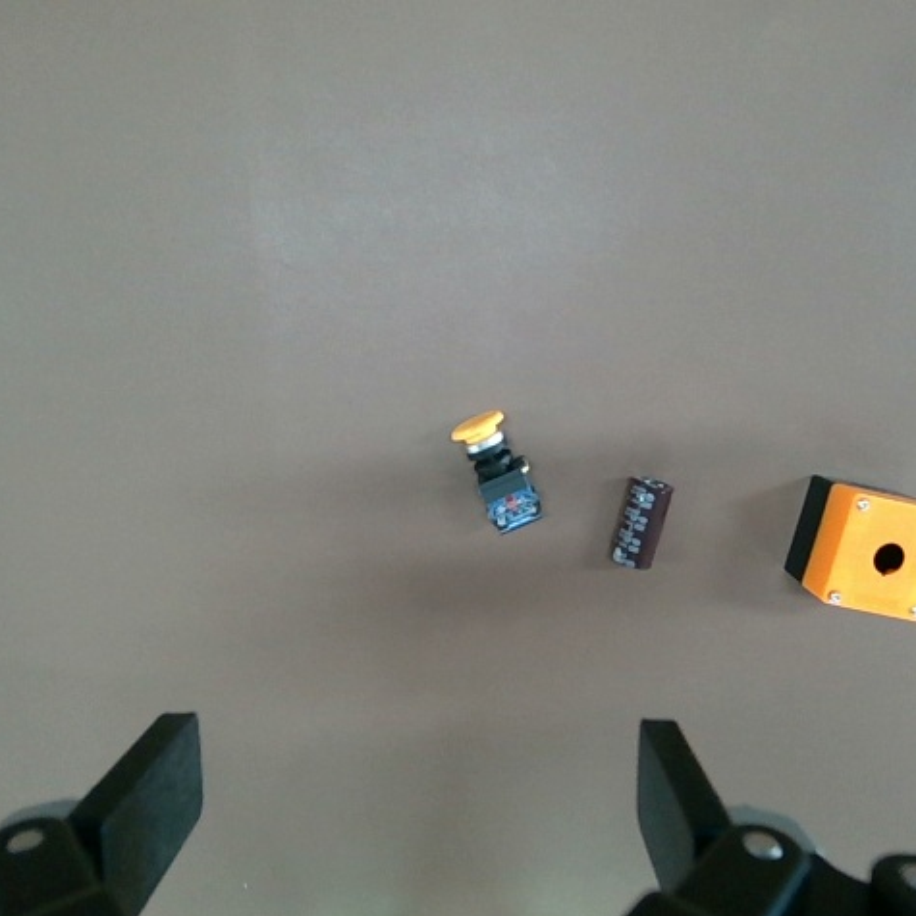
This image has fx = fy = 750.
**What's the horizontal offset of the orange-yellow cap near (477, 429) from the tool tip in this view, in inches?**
right by 0.6

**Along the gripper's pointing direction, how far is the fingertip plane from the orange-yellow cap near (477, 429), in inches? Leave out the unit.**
13.6

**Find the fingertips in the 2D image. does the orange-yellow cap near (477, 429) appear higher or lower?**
higher

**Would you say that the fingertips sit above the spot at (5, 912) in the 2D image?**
yes

